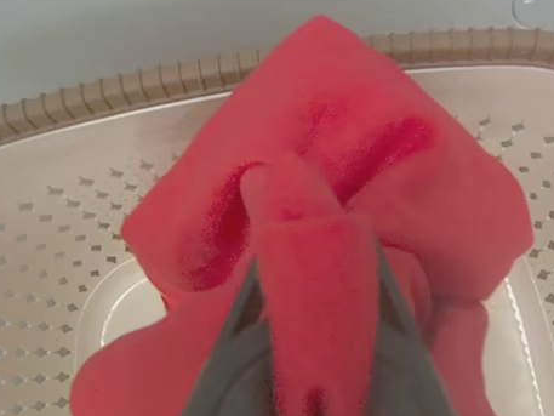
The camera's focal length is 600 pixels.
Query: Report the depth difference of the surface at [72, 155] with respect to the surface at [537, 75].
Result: about 3.6 cm
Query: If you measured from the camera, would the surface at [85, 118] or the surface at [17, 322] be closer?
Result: the surface at [85, 118]
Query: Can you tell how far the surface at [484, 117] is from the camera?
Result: about 21.8 cm
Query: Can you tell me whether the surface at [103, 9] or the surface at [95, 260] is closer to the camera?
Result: the surface at [103, 9]
